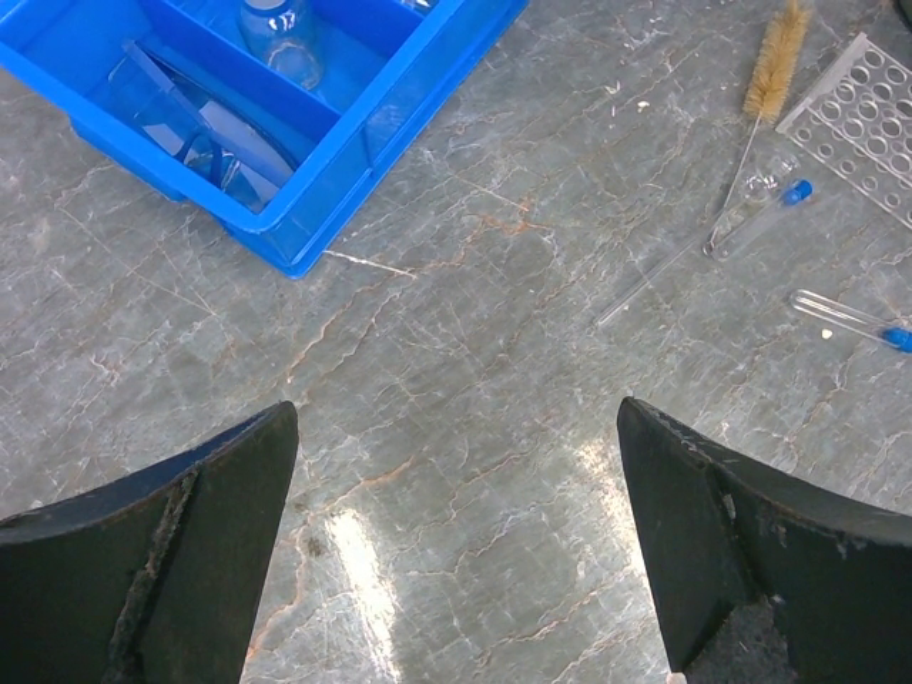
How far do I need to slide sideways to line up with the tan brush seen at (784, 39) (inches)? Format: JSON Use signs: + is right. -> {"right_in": 9.1}
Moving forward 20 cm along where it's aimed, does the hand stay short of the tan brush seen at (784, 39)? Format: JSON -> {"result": true}
